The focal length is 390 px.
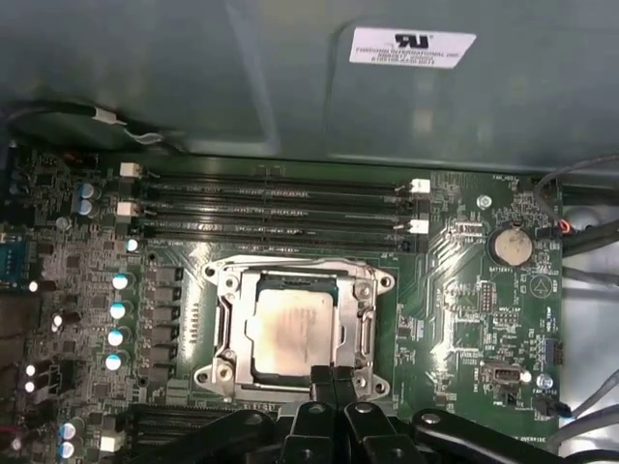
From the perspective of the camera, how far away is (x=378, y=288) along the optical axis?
0.20m

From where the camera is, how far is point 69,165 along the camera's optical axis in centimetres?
20.9

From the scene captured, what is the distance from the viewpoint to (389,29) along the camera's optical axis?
0.09 meters

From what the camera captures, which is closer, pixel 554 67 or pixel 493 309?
pixel 554 67

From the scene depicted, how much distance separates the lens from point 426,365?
0.666 feet

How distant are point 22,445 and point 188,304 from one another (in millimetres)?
105

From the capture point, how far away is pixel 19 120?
0.520 ft

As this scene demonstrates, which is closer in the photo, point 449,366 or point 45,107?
point 45,107

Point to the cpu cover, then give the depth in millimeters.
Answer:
(367, 324), 198 millimeters

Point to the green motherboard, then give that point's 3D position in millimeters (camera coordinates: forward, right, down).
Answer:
(464,291), at (206, 85, 30)

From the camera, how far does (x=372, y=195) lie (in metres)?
0.21

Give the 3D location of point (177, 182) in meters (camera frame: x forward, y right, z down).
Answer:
(0.207, -0.070, -0.029)

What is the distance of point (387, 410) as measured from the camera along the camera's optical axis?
0.658 ft

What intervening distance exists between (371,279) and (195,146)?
0.387 feet

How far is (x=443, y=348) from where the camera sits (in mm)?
204

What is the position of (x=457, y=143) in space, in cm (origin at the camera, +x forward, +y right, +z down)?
(17.5, 6.9, -4.2)

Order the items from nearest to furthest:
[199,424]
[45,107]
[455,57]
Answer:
1. [455,57]
2. [45,107]
3. [199,424]

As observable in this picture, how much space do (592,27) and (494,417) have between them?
18.7 cm

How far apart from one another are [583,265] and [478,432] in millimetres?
174
